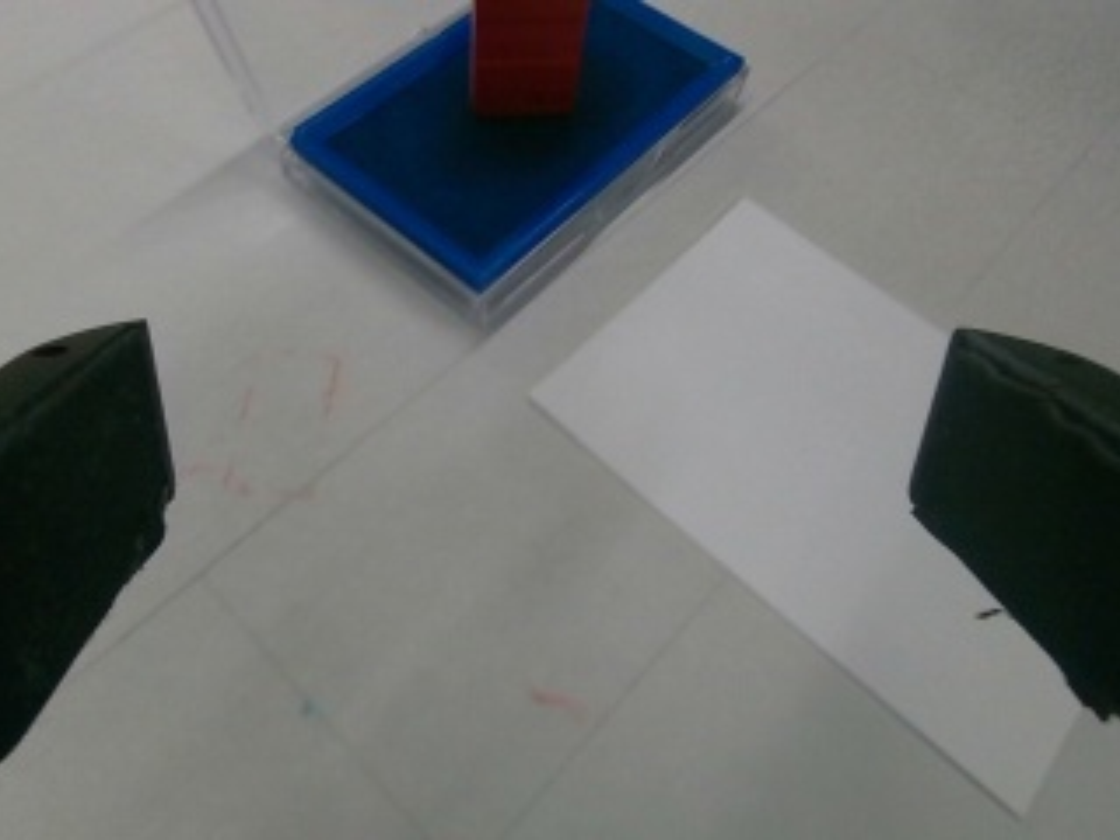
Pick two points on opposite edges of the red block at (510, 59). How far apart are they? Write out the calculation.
True size ≈ 3.3 cm
Opposite edges: (470, 59), (582, 59)
Apparent size = 582 - 470 = 112 px
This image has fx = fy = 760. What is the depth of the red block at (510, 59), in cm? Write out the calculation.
Depth = focal length * true size / apparent size = 760 * 3.3 / 112 = 22.4 cm
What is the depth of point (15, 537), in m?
0.07
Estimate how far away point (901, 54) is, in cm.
28.4
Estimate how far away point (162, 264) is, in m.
0.23
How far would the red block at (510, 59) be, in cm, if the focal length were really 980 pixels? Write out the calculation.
Depth = focal length * true size / apparent size = 980 * 3.3 / 112 = 28.9 cm
